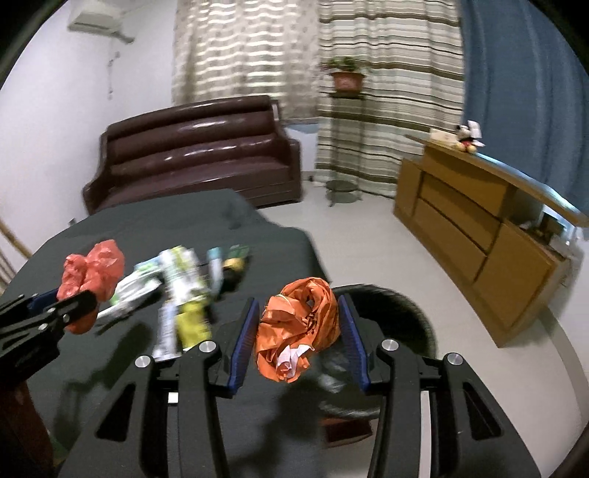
- Please tell me the depth of the brown sofa near (198,154) as seen from the camera. Answer in cm.
- Roughly 179.0 centimeters
- How far does the orange wrapper near (298,327) sit from the wooden cabinet near (478,235)? Answer in cm.
- Roughly 111.9 centimeters
- I want the depth gap: how far behind the dark round bin near (398,324) is the surface at (291,84)? Answer in cm.
- Roughly 146.6 centimeters
- Could you estimate how far the wooden cabinet near (478,235) is from the camera? Answer in cm.
- Roughly 81.6 centimeters
